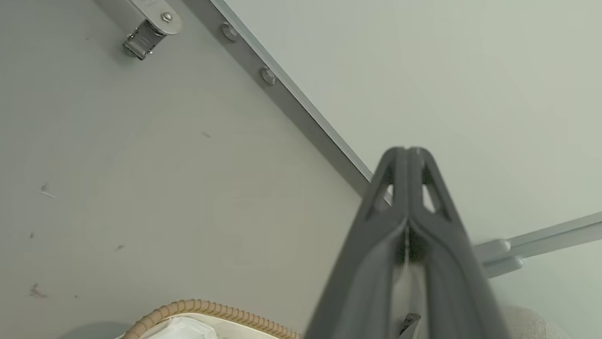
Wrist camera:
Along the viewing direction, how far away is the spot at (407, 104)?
73.1cm from the camera.

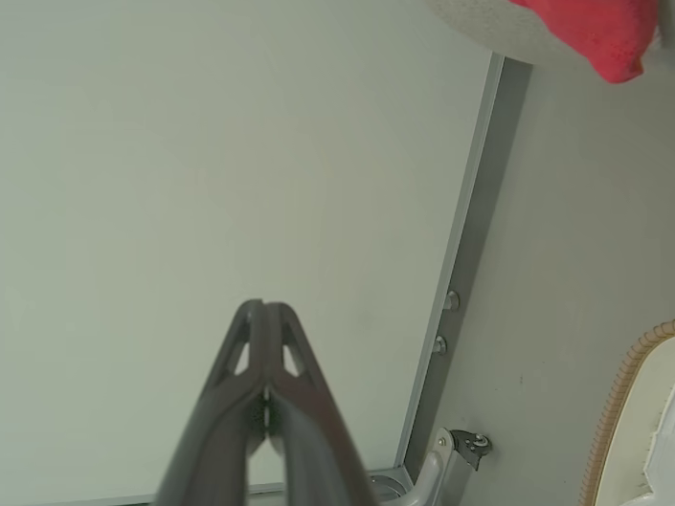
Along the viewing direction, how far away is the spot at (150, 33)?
59.2cm from the camera.

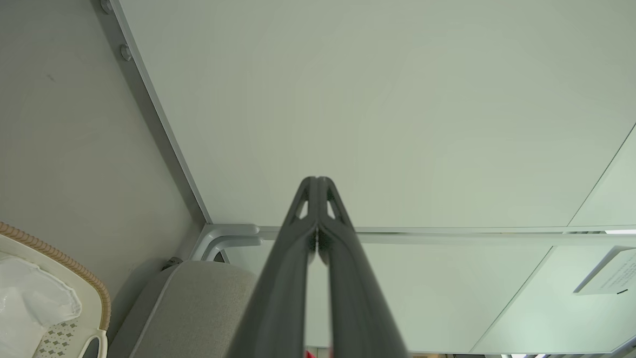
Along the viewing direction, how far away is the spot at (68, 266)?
32.2cm from the camera.

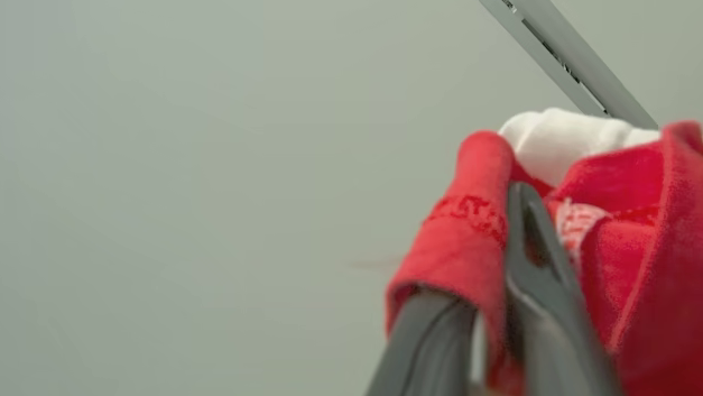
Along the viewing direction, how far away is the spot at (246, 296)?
53.4cm from the camera.

